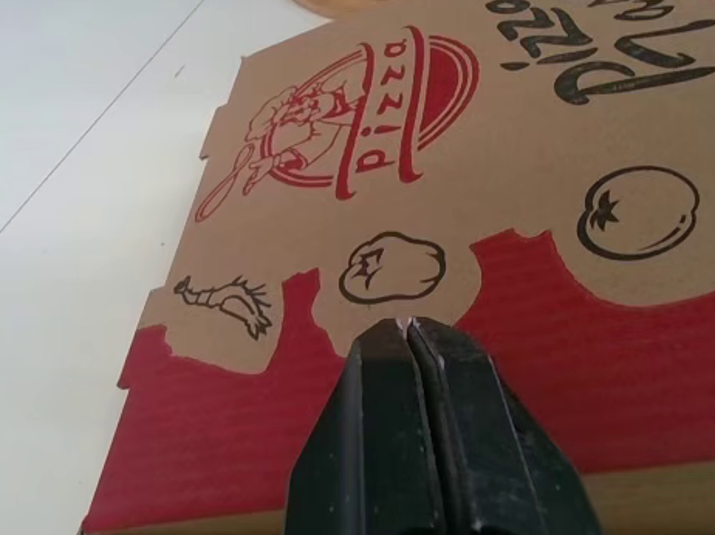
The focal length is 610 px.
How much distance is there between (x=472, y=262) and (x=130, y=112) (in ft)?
0.791

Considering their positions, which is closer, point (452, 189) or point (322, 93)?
point (452, 189)

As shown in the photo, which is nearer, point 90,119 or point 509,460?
point 509,460

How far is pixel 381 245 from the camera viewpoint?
0.432 ft

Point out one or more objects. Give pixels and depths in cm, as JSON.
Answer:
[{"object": "lid", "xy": [584, 218], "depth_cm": 11.4}]

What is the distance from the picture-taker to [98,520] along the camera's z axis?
11.6 centimetres

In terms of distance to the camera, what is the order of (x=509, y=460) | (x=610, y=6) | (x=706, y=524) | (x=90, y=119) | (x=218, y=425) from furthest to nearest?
(x=90, y=119), (x=610, y=6), (x=218, y=425), (x=706, y=524), (x=509, y=460)

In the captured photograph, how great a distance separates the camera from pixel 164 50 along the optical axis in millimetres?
346

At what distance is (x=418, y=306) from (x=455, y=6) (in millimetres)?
114

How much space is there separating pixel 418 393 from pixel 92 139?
10.46 inches

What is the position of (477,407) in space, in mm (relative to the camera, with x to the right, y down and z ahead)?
(14, 16, 69)

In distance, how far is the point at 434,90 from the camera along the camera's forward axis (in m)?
0.164

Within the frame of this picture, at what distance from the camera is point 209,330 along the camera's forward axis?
0.136 meters

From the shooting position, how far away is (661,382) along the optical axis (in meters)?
0.090

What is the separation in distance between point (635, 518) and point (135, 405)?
98 millimetres

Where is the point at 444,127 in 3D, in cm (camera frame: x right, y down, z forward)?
(2.2, -3.4, 15.1)

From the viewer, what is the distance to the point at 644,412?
0.088 metres

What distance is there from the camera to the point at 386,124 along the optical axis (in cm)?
16.3
